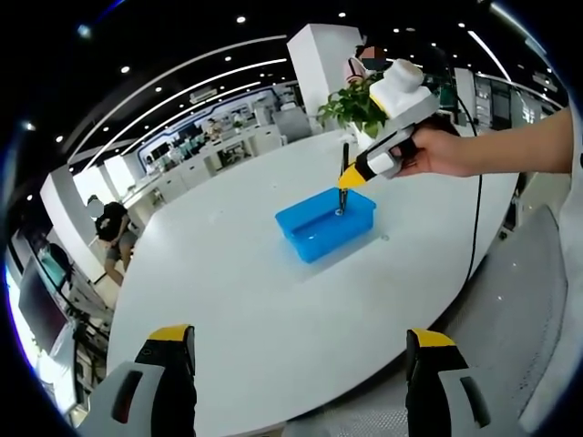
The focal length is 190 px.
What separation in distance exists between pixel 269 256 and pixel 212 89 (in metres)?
5.518

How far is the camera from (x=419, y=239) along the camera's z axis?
12.35 inches

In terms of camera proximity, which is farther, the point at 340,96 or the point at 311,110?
the point at 311,110

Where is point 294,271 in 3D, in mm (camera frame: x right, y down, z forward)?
(-12, 66, 339)

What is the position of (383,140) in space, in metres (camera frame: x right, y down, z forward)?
(0.117, -0.134, 0.232)

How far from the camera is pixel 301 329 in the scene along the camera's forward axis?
0.252 meters

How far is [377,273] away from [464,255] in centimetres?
17.5

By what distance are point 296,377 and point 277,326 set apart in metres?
0.086

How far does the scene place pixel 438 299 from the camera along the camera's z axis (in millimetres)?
219

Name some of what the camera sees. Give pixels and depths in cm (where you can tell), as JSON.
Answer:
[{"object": "container", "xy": [327, 220], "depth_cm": 42.1}, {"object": "black cable", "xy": [475, 232]}, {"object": "potted plant", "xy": [356, 104], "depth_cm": 57.2}]

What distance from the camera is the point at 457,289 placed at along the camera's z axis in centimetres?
21.6

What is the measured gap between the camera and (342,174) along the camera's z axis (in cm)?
26.6

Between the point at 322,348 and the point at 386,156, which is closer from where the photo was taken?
the point at 386,156

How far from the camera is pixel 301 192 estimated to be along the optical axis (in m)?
0.563

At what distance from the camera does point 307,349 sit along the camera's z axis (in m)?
0.226

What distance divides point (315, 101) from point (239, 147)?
2.434 metres

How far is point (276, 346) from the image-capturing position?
0.784ft

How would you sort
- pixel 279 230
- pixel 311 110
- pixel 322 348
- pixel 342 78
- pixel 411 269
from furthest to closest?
1. pixel 311 110
2. pixel 342 78
3. pixel 279 230
4. pixel 411 269
5. pixel 322 348
